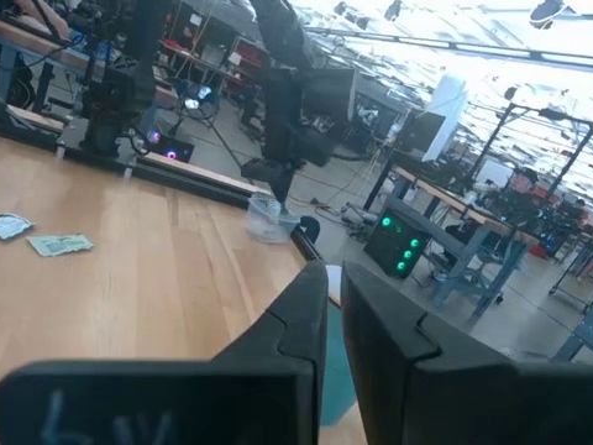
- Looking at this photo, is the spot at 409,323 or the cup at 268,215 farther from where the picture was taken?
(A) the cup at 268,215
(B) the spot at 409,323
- (A)
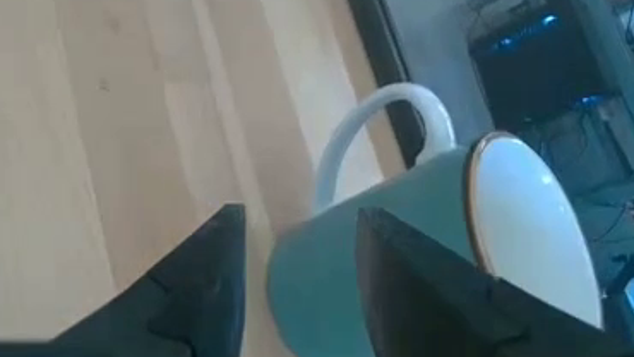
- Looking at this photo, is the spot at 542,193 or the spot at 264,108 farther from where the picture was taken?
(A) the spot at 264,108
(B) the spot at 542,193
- (A)
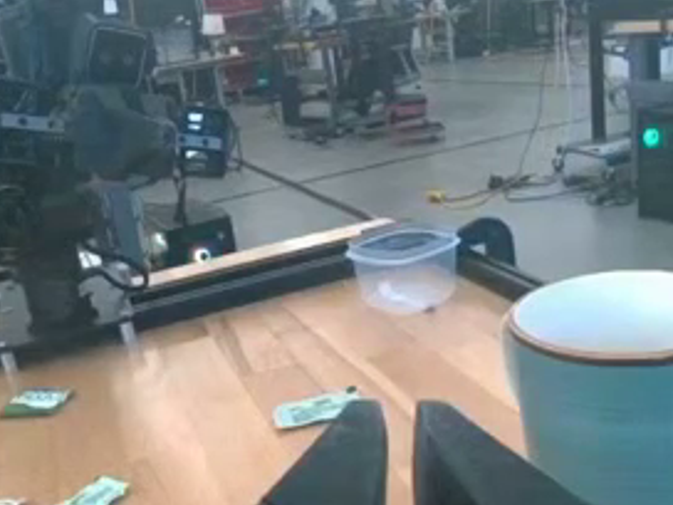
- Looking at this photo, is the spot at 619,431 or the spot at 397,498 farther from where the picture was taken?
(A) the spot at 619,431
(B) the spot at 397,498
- (B)
